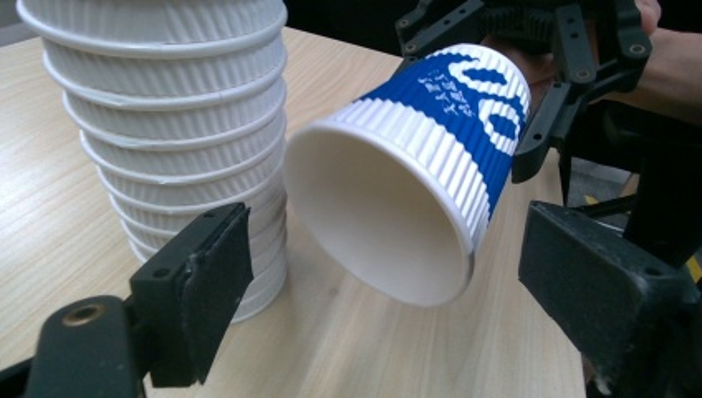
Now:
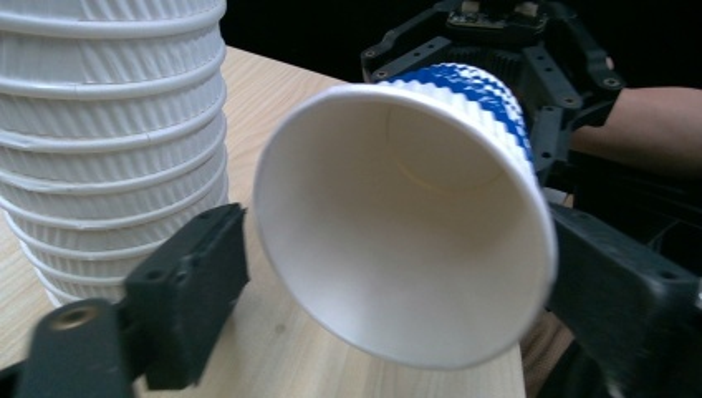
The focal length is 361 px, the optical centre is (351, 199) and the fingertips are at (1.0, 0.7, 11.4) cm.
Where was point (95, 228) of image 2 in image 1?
[174, 183]
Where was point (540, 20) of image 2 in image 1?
out of view
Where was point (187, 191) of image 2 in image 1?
[253, 151]
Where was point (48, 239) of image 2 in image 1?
[135, 194]
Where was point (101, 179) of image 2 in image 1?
[180, 137]
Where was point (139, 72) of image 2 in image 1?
[213, 31]
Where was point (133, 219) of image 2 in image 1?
[206, 176]
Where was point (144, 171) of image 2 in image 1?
[216, 129]
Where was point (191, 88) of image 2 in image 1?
[257, 48]
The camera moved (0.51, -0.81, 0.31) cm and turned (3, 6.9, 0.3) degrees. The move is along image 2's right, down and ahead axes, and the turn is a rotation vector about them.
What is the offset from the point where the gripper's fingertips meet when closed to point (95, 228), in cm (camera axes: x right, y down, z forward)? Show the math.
Match in image 1: (174, 183)
Lens distortion: small
With the camera's turn undone = (174, 183) rotated by (-3, -6.9, -0.3) degrees = (117, 203)
Shift in y = 203 - 228 = -25 px
Pixels from centre = 203 - 199 = 4 px
Depth = (focal length * move down - pixels from centre * move ahead) / shift = (361 * (-0.81) - 4 * 0.31) / (-25) = (-292.41 - 1.24) / (-25) = -293.65 / (-25) = 11.7 cm
Right of the camera = (x - centre x) * depth / focal length = (95 - 351) * 11.7 / 361 = -8.3 cm
Down from the camera = (y - centre y) * depth / focal length = (228 - 199) * 11.7 / 361 = 0.9 cm
From the fingertips = (right, down, depth) - fingertips = (-8.3, 0.9, 11.7) - (1.0, 0.7, 11.4) = (-9.3, 0.2, 0.3) cm
Would the fingertips close on that exact spot? no
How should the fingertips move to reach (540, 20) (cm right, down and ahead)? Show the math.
Match in image 1: out of view, so can't triangulate
Depth by eye: about 17.9 cm
Right of the camera: about 9.5 cm
Down from the camera: about -9.0 cm
From the fingertips = (right, down, depth) - fingertips = (9.5, -9.0, 17.9) - (1.0, 0.7, 11.4) = (8.5, -9.7, 6.5) cm
Would the fingertips close on that exact spot? no
